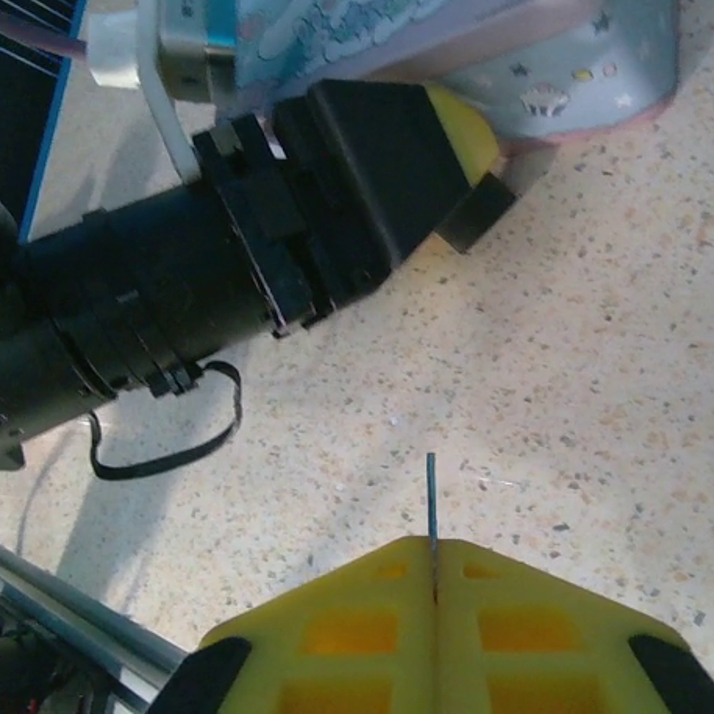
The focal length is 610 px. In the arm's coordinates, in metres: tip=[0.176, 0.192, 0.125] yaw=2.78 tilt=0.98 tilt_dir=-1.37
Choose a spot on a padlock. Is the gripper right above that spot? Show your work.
Padlock: pixel (477, 214)
Going straight down, the gripper lands at: (682, 557)
Offset right in the picture: about -0.052 m
Offset up in the picture: about 0.123 m
Picture right, in the arm's axes = (cos(yaw), sin(yaw)) = (cos(2.78), sin(2.78)) = (-0.935, 0.354)
Picture up, in the arm's axes = (-sin(yaw), cos(yaw)) = (-0.354, -0.935)
Move = offset right * picture right + offset up * picture up = -0.052 * (-0.935, 0.354) + 0.123 * (-0.354, -0.935) = (0.005, -0.133) m
Target = tip + move = (0.176, 0.192) + (0.005, -0.133) = (0.181, 0.059) m
Length of the move = sqrt(0.005^2 + (-0.133)^2) = 0.133 m
Lined up (within 0.02 m)? 0.133 >= 0.02, so no
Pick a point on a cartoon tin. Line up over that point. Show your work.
Cartoon tin: pixel (583, 35)
Going straight down, the gripper lands at: (682, 557)
Offset right in the picture: about 0.010 m (as if seen from straight overhead; perspective puts the point's pixel left of the landing spot)
Offset up in the picture: about 0.144 m
Picture right, in the arm's axes = (cos(yaw), sin(yaw)) = (cos(2.78), sin(2.78)) = (-0.935, 0.354)
Picture up, in the arm's axes = (-sin(yaw), cos(yaw)) = (-0.354, -0.935)
Move = offset right * picture right + offset up * picture up = 0.010 * (-0.935, 0.354) + 0.144 * (-0.354, -0.935) = (-0.060, -0.131) m
Target = tip + move = (0.176, 0.192) + (-0.060, -0.131) = (0.116, 0.061) m
Length of the move = sqrt((-0.060)^2 + (-0.131)^2) = 0.144 m
Lined up already (within 0.02 m)? 0.144 >= 0.02, so no
